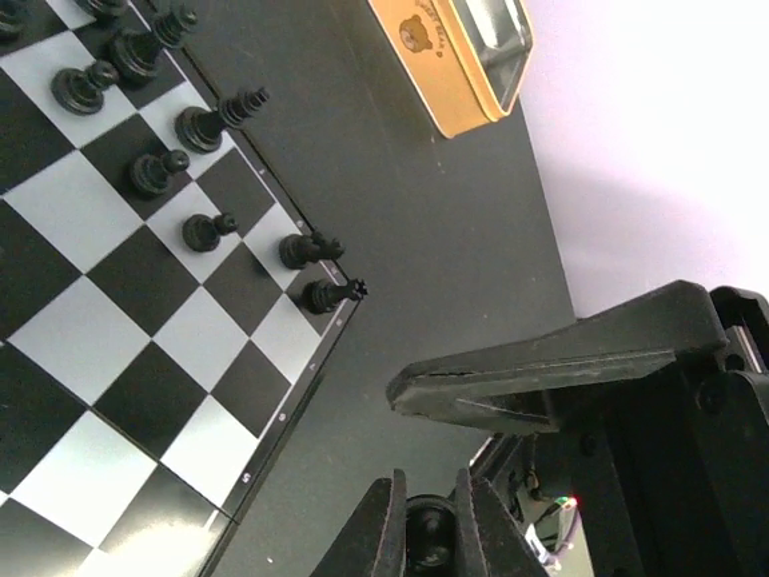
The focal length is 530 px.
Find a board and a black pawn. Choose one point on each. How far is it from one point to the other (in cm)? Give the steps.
Board: pixel (162, 363), depth ≈ 19.5 cm
Black pawn: pixel (78, 90), depth ≈ 17.6 cm
Gap in the image plane ≈ 9.6 cm
Depth gap = 19.5 − 17.6 = 1.9 cm
Straight-line distance = √(gap in the image plane² + depth gap²) = √(9.6² + 1.9²) = 9.8 cm
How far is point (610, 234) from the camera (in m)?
0.691
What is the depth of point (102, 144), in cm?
18.7
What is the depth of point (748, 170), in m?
0.601
